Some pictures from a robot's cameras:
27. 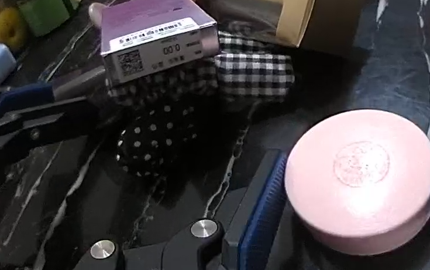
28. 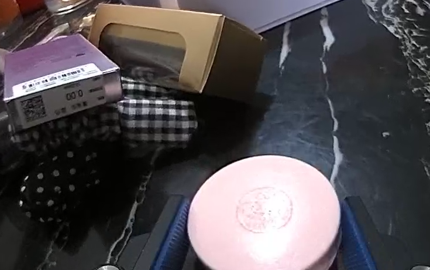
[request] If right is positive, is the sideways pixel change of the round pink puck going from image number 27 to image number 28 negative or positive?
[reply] Negative.
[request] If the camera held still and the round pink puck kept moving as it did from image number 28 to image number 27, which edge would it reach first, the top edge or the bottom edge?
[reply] The top edge.
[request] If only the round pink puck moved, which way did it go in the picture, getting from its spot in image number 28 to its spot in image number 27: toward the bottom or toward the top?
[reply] Toward the top.
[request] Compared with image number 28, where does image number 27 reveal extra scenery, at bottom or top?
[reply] Bottom.
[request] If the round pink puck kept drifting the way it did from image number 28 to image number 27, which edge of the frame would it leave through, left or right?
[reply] Right.
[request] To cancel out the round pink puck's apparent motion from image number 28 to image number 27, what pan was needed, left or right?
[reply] Right.
